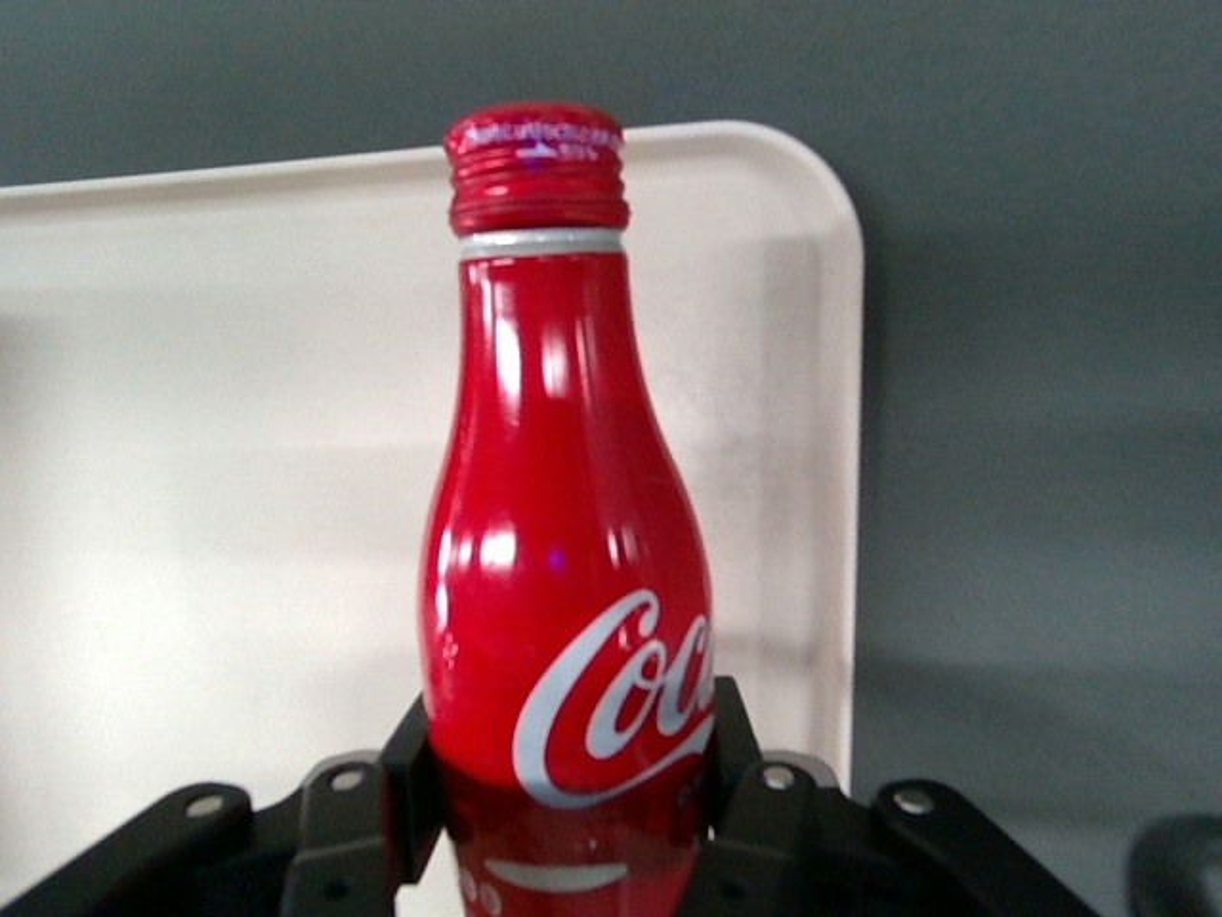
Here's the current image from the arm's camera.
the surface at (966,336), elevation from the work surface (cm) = 0.0
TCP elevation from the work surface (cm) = 4.8
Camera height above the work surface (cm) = 19.2
